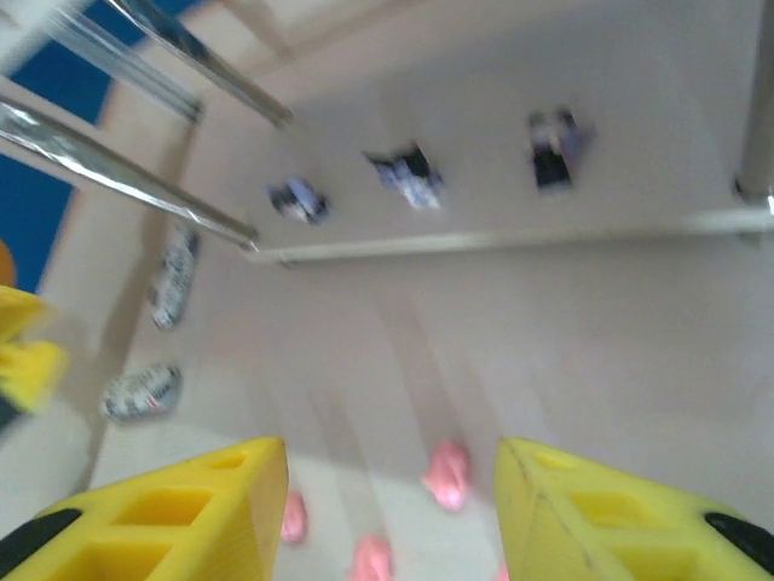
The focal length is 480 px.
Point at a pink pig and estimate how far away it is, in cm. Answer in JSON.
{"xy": [448, 477], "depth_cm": 36.6}
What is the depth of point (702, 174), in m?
0.287
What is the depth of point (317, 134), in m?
0.530
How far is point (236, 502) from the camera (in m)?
0.067
